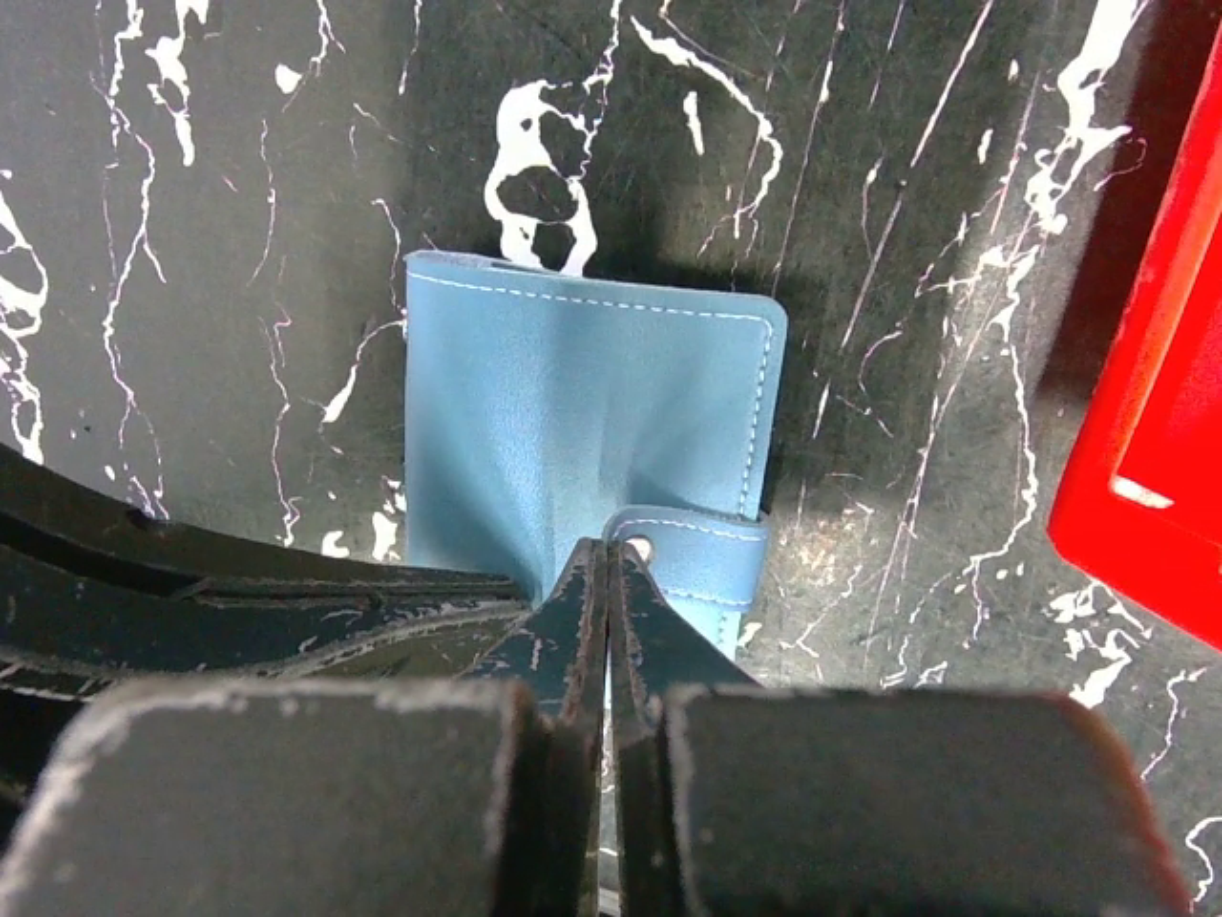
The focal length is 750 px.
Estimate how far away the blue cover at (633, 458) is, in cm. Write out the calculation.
Physical size ≈ 7.8 cm
Edge pixels: (408, 427), (762, 477)
Size in pixels = sqrt((762 - 408)^2 + (477 - 427)^2) = 358 px
Distance = focal length * physical size / size in pixels = 750 * 7.8 / 358 = 16.3 cm
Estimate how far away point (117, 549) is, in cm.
11.0
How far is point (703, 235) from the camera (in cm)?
14.9
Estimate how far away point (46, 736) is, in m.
0.093
